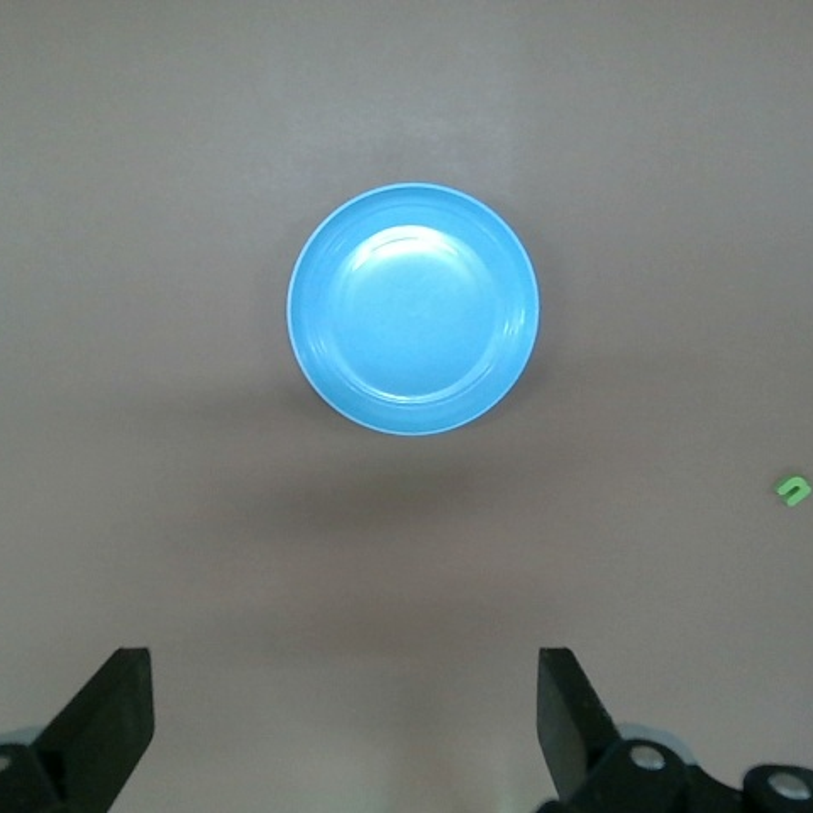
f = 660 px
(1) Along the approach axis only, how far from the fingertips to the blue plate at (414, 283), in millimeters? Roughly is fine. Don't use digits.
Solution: three hundred seventy-seven millimetres
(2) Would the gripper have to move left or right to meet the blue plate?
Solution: right
